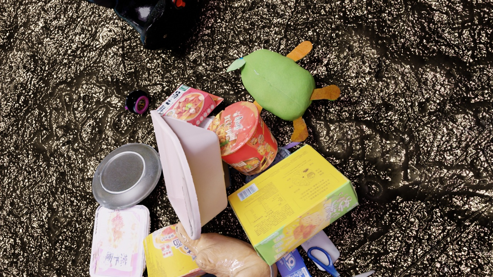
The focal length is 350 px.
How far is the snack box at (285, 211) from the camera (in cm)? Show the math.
Edge pixels: (249, 240), (343, 175)
Real size ≈ 22.6 cm
Apparent size = √((343 − 249)² + (240 − 175)²) = 114 px
Depth = focal length × real size ÷ apparent size = 350 × 22.6 ÷ 114 = 69.4 cm
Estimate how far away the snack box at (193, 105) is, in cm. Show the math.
Edge pixels: (156, 110), (223, 98)
Real size ≈ 15.6 cm
Apparent size = √((223 − 156)² + (110 − 98)²) = 68 px
Depth = focal length × real size ÷ apparent size = 350 × 15.6 ÷ 68 = 80.3 cm
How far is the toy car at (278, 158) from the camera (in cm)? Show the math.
Edge pixels: (245, 180), (289, 150)
Real size ≈ 11.8 cm
Apparent size = √((289 − 245)² + (180 − 150)²) = 53 px
Depth = focal length × real size ÷ apparent size = 350 × 11.8 ÷ 53 = 77.9 cm
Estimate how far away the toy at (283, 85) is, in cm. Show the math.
Edge pixels: (240, 57), (303, 140)
Real size ≈ 23.3 cm
Apparent size = √((303 − 240)² + (140 − 57)²) = 104 px
Depth = focal length × real size ÷ apparent size = 350 × 23.3 ÷ 104 = 78.4 cm
